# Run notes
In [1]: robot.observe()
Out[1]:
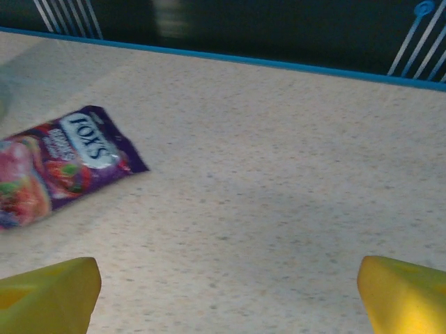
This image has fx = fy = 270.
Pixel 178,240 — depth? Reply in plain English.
Measured from the camera, pixel 178,240 is 0.262m away.
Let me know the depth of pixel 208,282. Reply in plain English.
Pixel 208,282 is at a depth of 0.238m.
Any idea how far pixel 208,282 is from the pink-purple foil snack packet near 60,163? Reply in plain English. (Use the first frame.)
Measured in 3D, the distance from pixel 208,282 to the pink-purple foil snack packet near 60,163 is 0.189m.
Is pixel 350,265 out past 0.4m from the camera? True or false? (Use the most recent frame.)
False.
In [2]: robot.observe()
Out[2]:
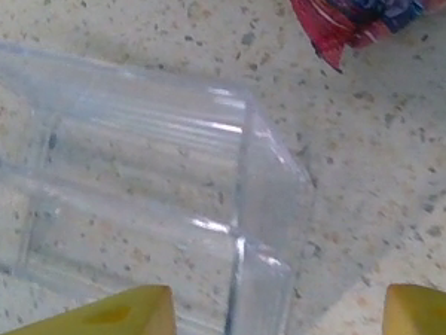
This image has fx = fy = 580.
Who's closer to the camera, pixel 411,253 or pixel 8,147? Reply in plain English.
Weighing pixel 411,253 against pixel 8,147 for camera distance, the nearer is pixel 411,253.
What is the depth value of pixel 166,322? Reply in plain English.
The z-distance from the camera to pixel 166,322 is 0.092m.
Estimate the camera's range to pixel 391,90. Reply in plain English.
The range from the camera to pixel 391,90 is 0.175m.
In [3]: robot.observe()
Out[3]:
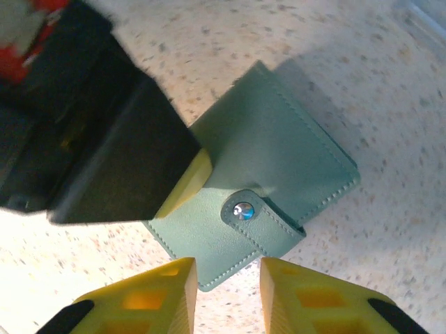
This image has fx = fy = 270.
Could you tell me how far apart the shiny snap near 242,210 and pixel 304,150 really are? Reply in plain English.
Between the shiny snap near 242,210 and pixel 304,150, the distance is 0.042m.
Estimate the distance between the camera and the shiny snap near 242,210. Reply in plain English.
The distance from the camera to the shiny snap near 242,210 is 0.134m.
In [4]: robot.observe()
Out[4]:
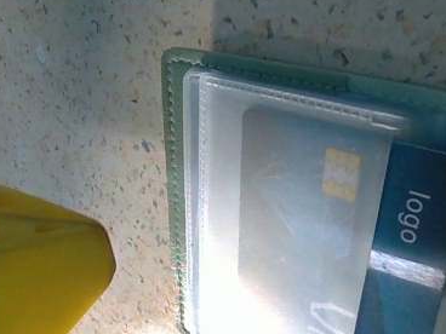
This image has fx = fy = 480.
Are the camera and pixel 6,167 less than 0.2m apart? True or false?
False.
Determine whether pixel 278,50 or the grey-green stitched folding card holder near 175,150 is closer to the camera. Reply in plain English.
Of pixel 278,50 and the grey-green stitched folding card holder near 175,150, the camera is closer to pixel 278,50.
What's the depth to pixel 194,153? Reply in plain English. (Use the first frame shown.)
The camera sees pixel 194,153 at a depth of 0.324m.
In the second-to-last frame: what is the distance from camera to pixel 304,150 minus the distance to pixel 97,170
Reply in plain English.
Depth-wise, pixel 304,150 exceeds pixel 97,170 by 0.042m.
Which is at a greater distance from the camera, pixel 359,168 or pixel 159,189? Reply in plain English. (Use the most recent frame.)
From the camera's viewpoint, the farther of pixel 359,168 and pixel 159,189 is pixel 159,189.
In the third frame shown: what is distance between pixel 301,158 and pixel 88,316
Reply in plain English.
The distance separating pixel 301,158 and pixel 88,316 is roughly 0.103m.
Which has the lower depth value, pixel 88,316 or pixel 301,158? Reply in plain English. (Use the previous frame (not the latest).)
In the depth comparison of pixel 88,316 and pixel 301,158, the closer one is pixel 88,316.
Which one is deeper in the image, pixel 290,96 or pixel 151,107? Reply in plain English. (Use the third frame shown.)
Of the two, pixel 151,107 and pixel 290,96, the farther is pixel 290,96.
